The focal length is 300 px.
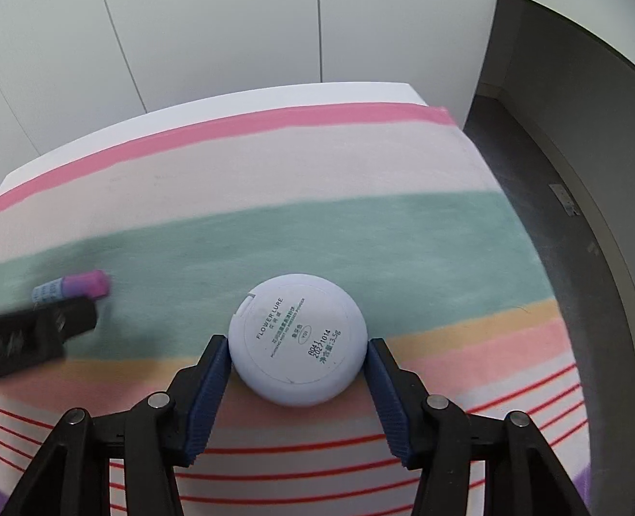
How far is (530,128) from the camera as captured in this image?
1.00m

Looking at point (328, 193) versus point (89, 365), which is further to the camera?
point (328, 193)

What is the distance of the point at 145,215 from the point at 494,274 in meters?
0.21

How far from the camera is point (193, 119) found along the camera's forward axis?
0.23m

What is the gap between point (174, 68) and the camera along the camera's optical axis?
541 mm

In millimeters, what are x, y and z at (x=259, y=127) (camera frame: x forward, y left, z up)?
(213, 44, 102)

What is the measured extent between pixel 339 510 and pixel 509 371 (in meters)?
0.10

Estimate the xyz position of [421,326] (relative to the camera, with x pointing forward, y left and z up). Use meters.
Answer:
(0.131, -0.049, -0.032)

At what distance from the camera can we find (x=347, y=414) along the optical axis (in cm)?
11.0

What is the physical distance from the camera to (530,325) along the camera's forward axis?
128mm

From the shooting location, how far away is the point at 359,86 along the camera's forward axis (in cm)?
25.3

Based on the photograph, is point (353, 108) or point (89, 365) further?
point (353, 108)

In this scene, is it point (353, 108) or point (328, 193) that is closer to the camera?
point (328, 193)

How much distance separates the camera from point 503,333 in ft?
0.42

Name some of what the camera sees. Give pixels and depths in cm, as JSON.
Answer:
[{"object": "round white compact", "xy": [298, 339], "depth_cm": 10.8}, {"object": "bottle", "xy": [71, 289], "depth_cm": 12.3}]

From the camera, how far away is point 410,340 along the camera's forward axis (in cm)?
12.7

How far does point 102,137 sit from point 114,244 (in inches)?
6.51

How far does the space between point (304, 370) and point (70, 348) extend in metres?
0.14
